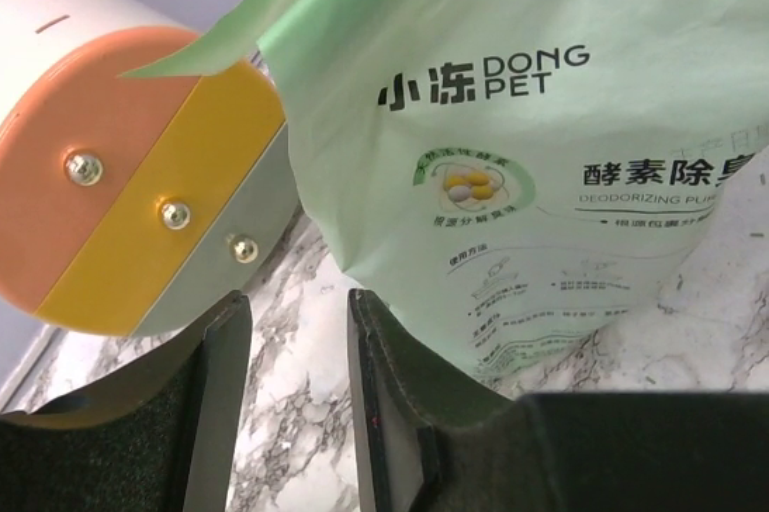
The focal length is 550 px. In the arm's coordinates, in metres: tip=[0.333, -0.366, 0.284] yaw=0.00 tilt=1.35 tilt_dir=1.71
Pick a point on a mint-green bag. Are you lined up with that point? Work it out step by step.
Mint-green bag: pixel (520, 75)
Where the gripper would land if lowered vertically: (517, 409)
Gap right in the picture: about 0.065 m
Gap up in the picture: about 0.066 m
Picture right, in the arm's axes = (cos(yaw), sin(yaw)) = (cos(0.00), sin(0.00)) = (1.000, 0.000)
Picture up, in the arm's axes = (-sin(yaw), cos(yaw)) = (0.000, 1.000)
Move = gap right * picture right + gap up * picture up = 0.065 * (1.000, 0.000) + 0.066 * (0.000, 1.000) = (0.065, 0.066) m
Goal = tip + move = (0.333, -0.366) + (0.065, 0.066) = (0.398, -0.300) m
Distance to move = sqrt(0.065^2 + 0.066^2) = 0.093 m
Lined up (within 0.02 m)? 0.093 >= 0.02, so no
